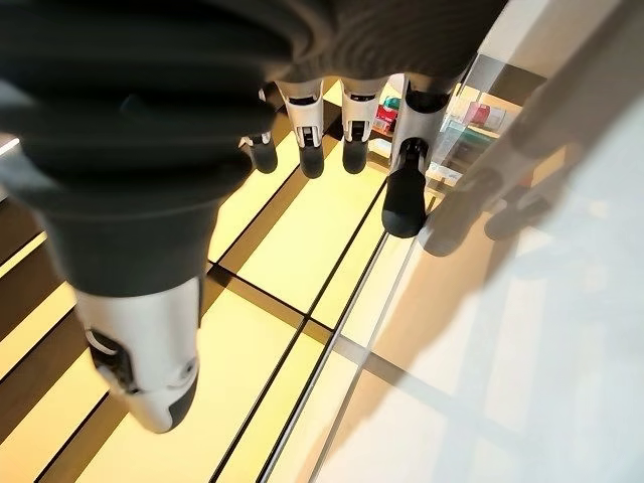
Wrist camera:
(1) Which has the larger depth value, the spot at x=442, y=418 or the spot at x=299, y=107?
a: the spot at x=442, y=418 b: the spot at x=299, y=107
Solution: b
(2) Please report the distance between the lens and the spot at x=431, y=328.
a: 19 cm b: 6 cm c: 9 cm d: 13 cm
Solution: d
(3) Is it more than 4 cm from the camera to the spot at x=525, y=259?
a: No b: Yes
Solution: b
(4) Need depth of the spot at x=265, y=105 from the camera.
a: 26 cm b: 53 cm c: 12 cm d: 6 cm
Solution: d
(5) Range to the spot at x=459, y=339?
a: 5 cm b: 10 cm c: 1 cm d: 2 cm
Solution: b
